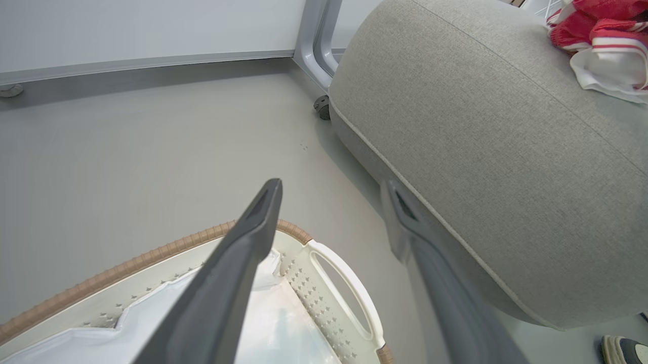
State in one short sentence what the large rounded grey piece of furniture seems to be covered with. It seems to be covered with woven fabric.
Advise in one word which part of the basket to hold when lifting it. Handle
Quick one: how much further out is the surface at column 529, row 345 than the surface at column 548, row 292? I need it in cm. Roughly 12.1 centimeters farther from the camera.
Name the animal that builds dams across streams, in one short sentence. The beaver builds dams across streams.
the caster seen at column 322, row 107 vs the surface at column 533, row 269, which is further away I'd go with the caster seen at column 322, row 107.
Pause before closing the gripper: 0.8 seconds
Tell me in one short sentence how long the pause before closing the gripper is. The pause before closing the gripper is 0.8 seconds.
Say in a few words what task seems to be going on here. Putting clothes in a laundry basket
